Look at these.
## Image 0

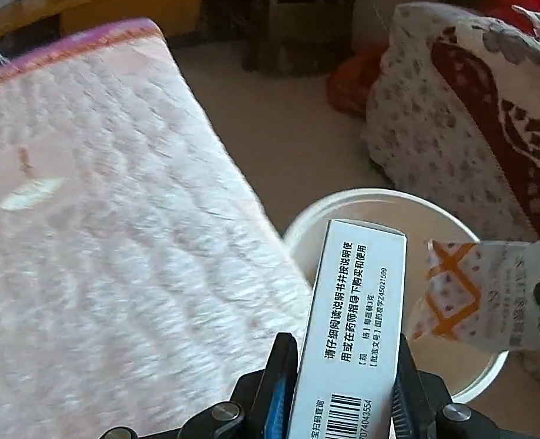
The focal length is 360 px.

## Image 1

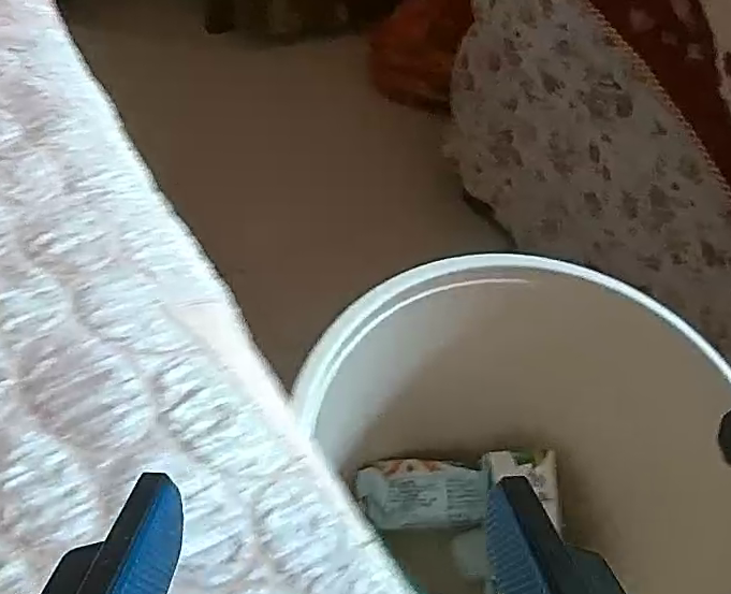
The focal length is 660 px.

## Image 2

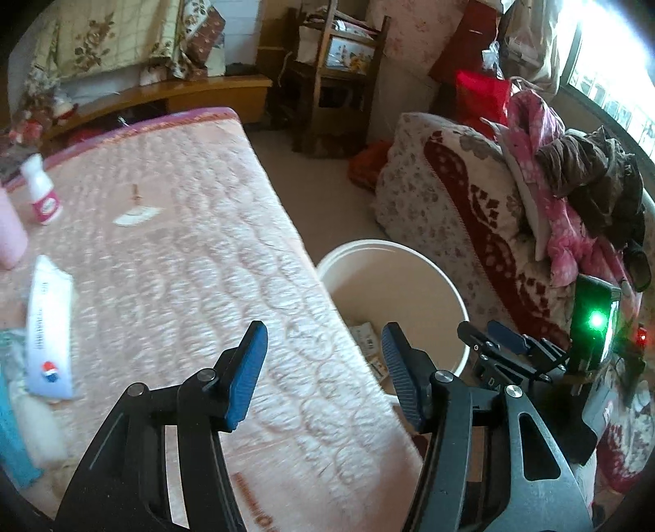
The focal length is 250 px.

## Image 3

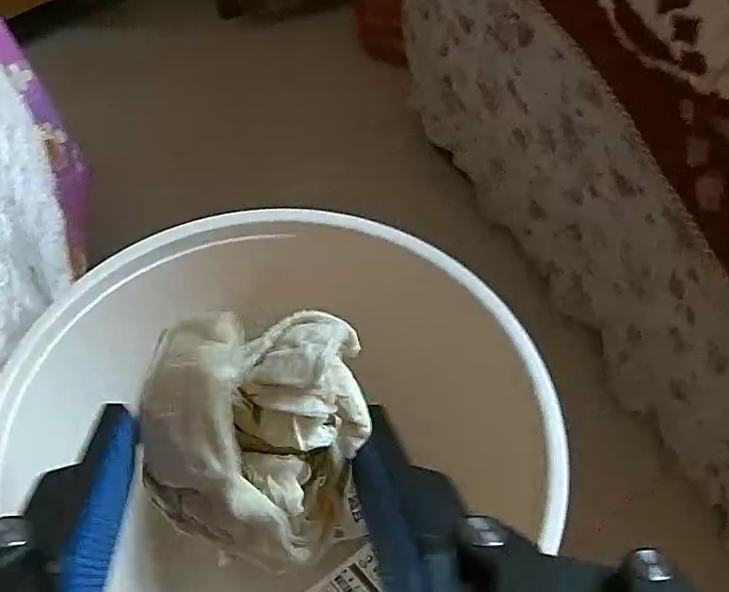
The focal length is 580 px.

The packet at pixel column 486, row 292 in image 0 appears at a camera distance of 21.6 cm.
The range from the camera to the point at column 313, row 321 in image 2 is 21.4 cm.
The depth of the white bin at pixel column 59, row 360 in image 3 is 26.9 cm.
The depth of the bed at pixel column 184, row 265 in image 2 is 22.1 cm.
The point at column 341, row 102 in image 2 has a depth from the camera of 119.2 cm.
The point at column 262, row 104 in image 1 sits 110.2 cm from the camera.
